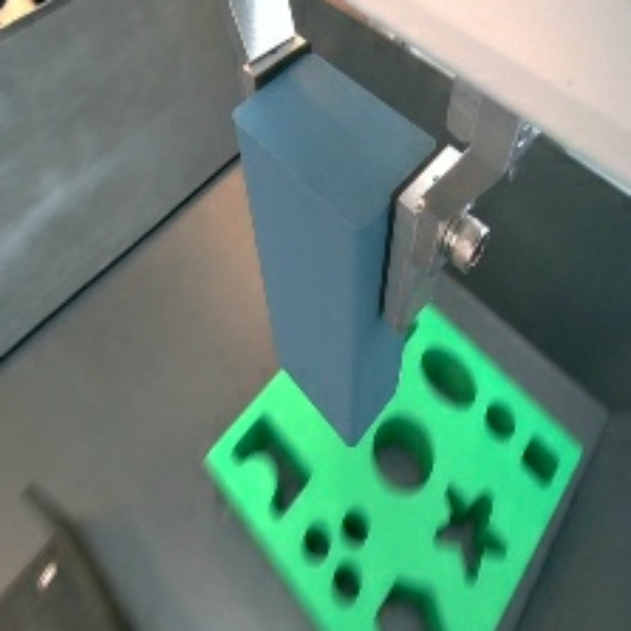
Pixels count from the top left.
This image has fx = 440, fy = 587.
What's the depth of pixel (21, 309) in this frame?
=> 47.5cm
Between pixel (556, 301) and pixel (100, 49), which is further from where the shot was taken?
=> pixel (100, 49)
What depth would a depth sensor at the camera report for pixel (403, 86)?
=> 49.2cm
